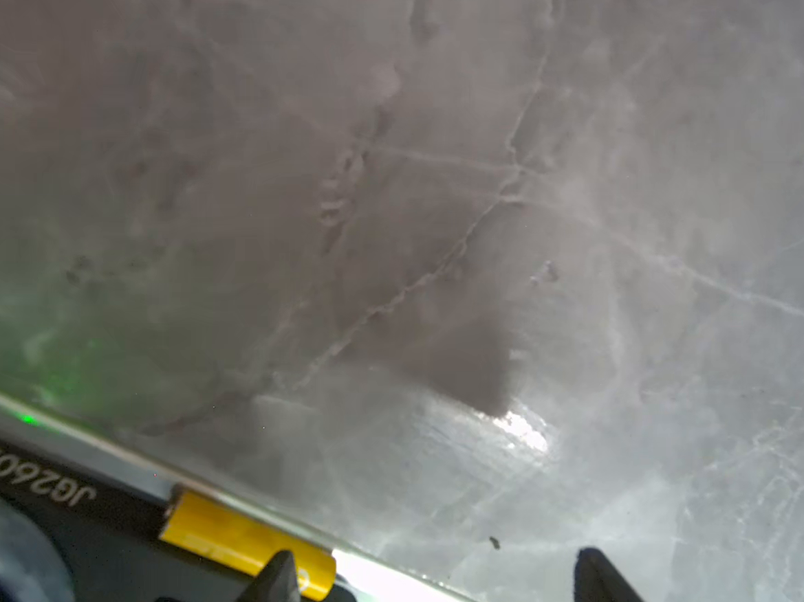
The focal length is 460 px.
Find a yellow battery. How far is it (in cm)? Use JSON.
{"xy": [246, 542], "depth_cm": 11.4}
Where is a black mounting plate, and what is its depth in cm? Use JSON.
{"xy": [110, 552], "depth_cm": 10.4}
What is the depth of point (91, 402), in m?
0.101
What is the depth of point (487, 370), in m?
0.112
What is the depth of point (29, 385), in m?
0.097
